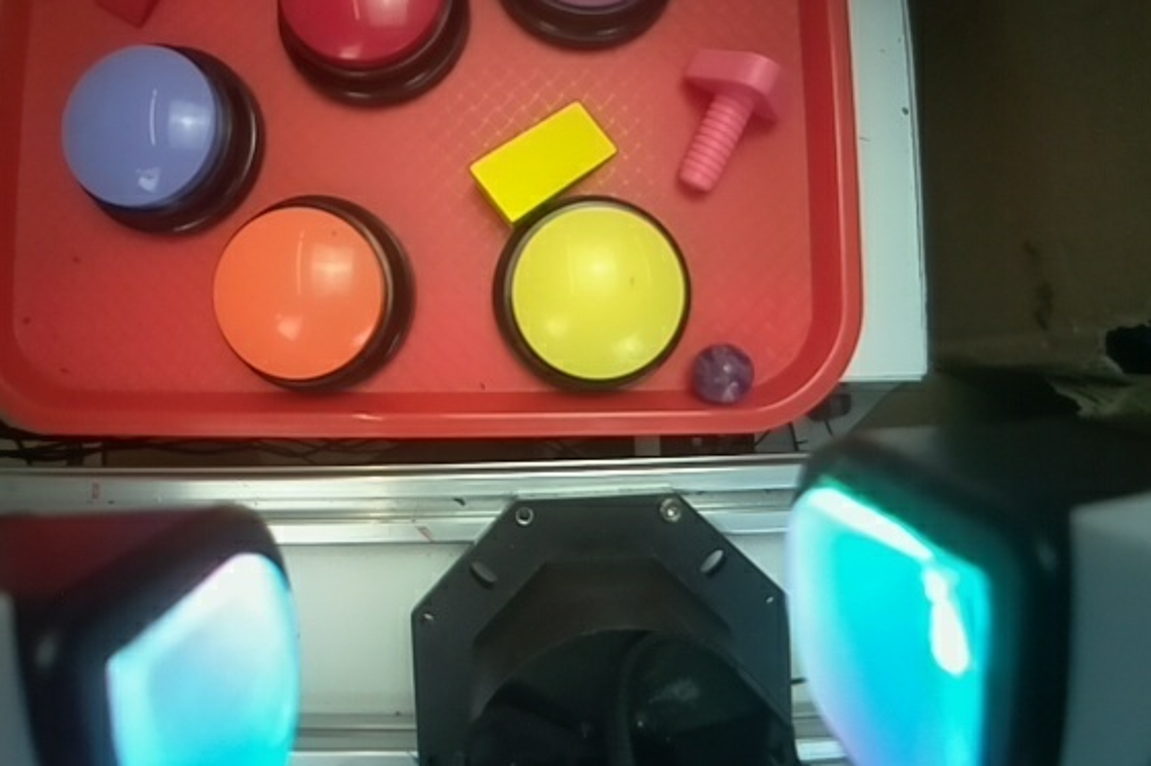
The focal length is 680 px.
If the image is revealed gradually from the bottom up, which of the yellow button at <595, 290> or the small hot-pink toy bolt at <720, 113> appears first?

The yellow button.

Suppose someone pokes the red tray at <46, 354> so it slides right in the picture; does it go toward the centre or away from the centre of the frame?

Toward the centre.

